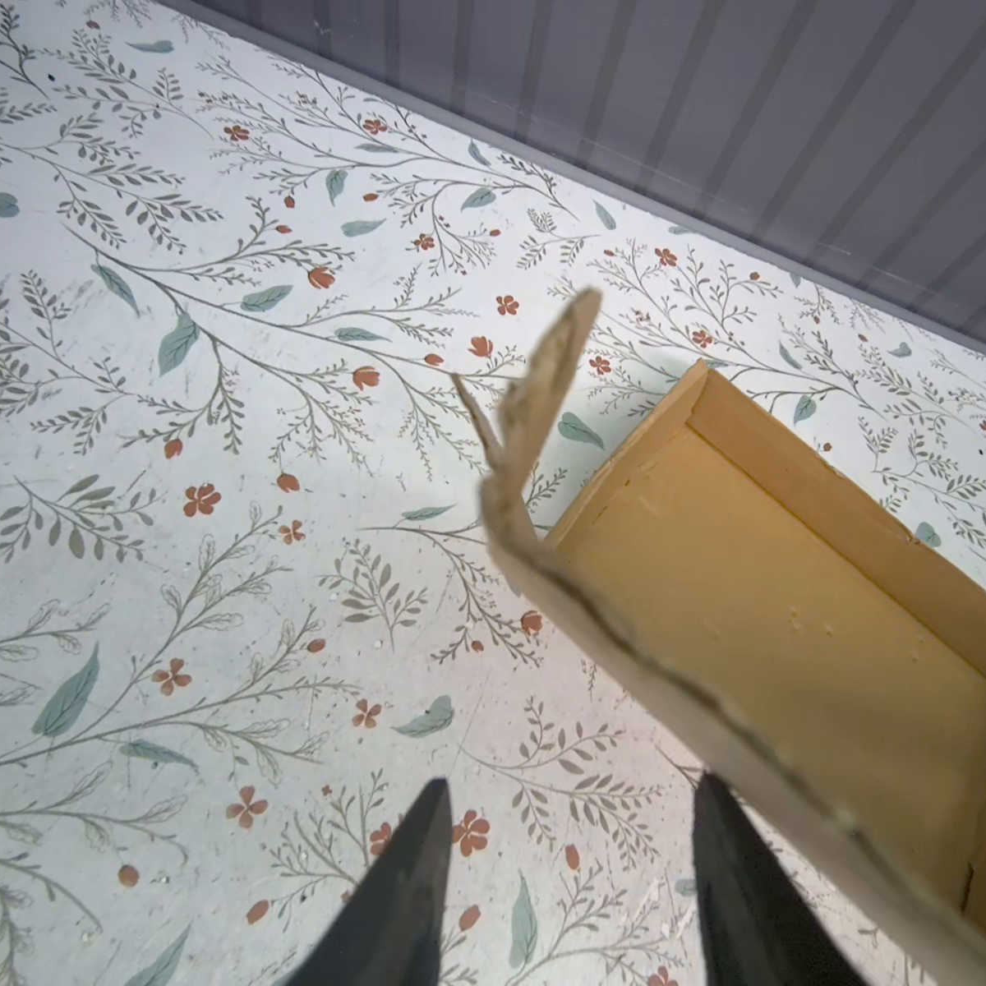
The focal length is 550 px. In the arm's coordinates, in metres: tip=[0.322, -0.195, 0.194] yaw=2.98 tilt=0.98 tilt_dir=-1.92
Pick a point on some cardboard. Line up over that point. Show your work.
Cardboard: pixel (825, 659)
Where the gripper would land: (456, 811)
Offset right in the picture ≈ 0.207 m
Offset up in the picture ≈ 0.072 m
Picture right, in the arm's axes = (cos(yaw), sin(yaw)) = (cos(2.98), sin(2.98)) = (-0.987, 0.161)
Picture up, in the arm's axes = (-sin(yaw), cos(yaw)) = (-0.161, -0.987)
Move = offset right * picture right + offset up * picture up = 0.207 * (-0.987, 0.161) + 0.072 * (-0.161, -0.987) = (-0.216, -0.038) m
New position = tip + move = (0.322, -0.195) + (-0.216, -0.038) = (0.106, -0.233) m
Distance to move = sqrt((-0.216)^2 + (-0.038)^2) = 0.219 m
Lined up already (within 0.02 m)? 0.219 >= 0.02, so no
